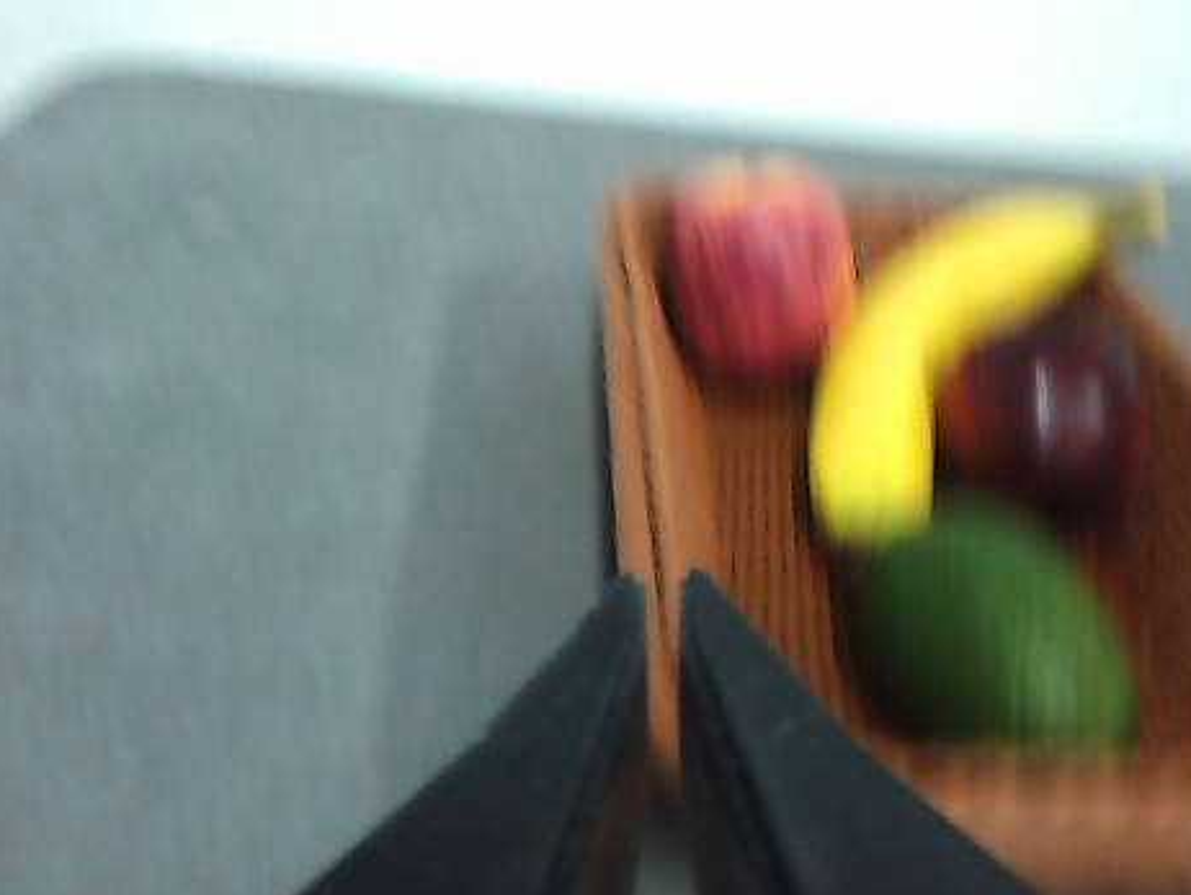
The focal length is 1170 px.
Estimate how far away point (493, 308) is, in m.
0.507
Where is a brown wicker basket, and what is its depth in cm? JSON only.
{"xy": [671, 481], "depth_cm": 31.2}
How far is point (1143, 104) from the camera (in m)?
0.734
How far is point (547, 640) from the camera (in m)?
0.331
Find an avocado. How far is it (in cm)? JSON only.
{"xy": [993, 628], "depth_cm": 29.1}
